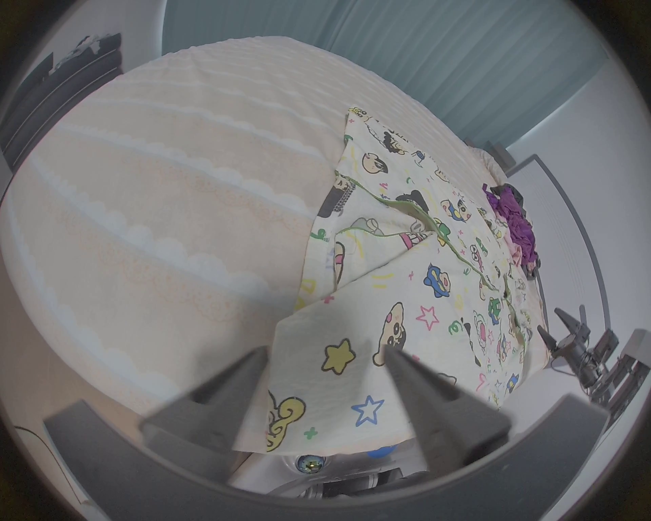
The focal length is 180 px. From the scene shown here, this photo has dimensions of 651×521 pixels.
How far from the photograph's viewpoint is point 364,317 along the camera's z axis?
0.11 metres

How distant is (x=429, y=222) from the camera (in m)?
0.18

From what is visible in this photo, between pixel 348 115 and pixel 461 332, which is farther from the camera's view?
pixel 348 115

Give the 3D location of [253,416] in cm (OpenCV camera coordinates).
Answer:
(-4.1, 8.9, 7.5)

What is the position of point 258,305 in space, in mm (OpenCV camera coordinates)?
(-40, 28, 102)

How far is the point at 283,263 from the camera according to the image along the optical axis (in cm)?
11.8

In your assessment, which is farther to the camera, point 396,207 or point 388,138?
point 388,138

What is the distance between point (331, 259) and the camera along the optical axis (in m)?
0.13

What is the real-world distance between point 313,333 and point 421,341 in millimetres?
100

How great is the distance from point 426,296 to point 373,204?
0.10 meters

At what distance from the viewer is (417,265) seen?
152mm

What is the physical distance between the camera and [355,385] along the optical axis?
0.319ft

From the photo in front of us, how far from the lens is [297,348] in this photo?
9.2 centimetres

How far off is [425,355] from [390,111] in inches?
21.84

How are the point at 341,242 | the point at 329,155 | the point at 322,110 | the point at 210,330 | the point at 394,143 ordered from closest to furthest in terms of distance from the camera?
1. the point at 210,330
2. the point at 341,242
3. the point at 329,155
4. the point at 322,110
5. the point at 394,143

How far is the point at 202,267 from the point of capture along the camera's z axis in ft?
0.32

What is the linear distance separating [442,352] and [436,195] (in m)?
0.23

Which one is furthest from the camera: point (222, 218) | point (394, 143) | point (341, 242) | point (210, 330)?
point (394, 143)

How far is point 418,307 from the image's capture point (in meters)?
0.14

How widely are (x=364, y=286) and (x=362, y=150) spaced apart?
0.617 ft

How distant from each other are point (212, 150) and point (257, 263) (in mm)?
119

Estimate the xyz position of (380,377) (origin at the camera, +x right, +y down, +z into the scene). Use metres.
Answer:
(0.039, 0.082, 0.106)

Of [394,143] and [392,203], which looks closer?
[392,203]
